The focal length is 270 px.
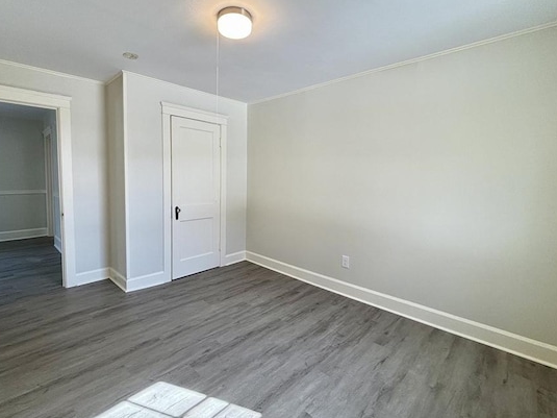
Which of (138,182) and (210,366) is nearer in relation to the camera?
(210,366)

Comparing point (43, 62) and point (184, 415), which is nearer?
point (184, 415)

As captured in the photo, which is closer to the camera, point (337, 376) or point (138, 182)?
point (337, 376)

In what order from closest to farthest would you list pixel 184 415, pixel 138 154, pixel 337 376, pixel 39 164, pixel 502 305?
pixel 184 415, pixel 337 376, pixel 502 305, pixel 138 154, pixel 39 164

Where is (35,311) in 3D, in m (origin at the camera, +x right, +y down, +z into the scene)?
(-2.41, 1.01, 2.63)

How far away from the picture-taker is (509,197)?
89.1 inches

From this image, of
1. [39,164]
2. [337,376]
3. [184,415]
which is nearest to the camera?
[184,415]

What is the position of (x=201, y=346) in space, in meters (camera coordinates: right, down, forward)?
(-0.63, 1.11, 2.25)

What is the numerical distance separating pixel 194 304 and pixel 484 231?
280 cm

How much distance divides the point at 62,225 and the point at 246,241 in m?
2.45

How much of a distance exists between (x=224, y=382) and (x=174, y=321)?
0.96m

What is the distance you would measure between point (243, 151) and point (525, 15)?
3287 mm

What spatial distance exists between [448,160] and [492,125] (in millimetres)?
396

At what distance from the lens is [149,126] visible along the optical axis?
3135 millimetres

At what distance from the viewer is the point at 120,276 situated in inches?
129

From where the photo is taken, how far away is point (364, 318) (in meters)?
2.81

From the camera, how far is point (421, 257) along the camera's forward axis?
2.73m

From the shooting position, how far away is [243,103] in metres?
4.15

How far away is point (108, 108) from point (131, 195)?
117 centimetres

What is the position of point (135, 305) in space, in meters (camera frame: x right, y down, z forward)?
(-1.51, 1.01, 2.85)

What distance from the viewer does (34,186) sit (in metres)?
5.57

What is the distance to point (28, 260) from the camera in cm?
412

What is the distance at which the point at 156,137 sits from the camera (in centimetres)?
322
